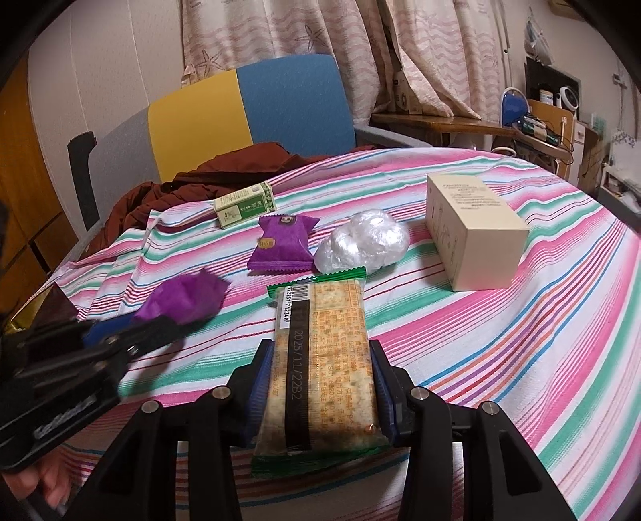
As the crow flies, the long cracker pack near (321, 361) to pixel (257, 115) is 89.4cm.
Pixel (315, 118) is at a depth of 75.5cm.
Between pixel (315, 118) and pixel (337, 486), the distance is 95.6cm.
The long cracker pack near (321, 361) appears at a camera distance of 10.4cm.
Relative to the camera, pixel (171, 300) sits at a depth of 13.8cm.
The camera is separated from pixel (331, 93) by 72.2cm.
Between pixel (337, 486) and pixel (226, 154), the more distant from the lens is pixel (226, 154).
